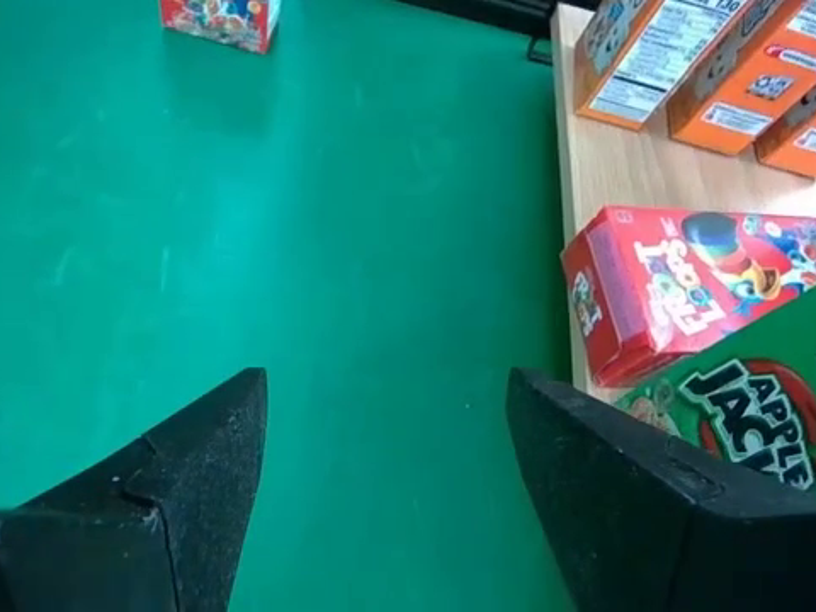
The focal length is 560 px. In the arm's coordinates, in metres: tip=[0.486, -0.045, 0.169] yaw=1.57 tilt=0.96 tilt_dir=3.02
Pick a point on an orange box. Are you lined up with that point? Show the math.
Orange box: pixel (648, 36)
Going straight down, the gripper lands at: (309, 545)
Offset right in the picture ≈ 0.153 m
Offset up in the picture ≈ 0.230 m
Picture right, in the arm's axes = (cos(yaw), sin(yaw)) = (cos(1.57), sin(1.57)) = (0.001, 1.000)
Picture up, in the arm's axes = (-sin(yaw), cos(yaw)) = (-1.000, 0.001)
Move = offset right × picture right + offset up × picture up = 0.153 × (0.001, 1.000) + 0.230 × (-1.000, 0.001) = (-0.230, 0.153) m
Goal = tip + move = (0.486, -0.045) + (-0.230, 0.153) = (0.256, 0.108) m
Length of the move = √((-0.230)² + 0.153²) = 0.276 m
Lined up (within 0.02 m)? 0.276 ≥ 0.02, so no
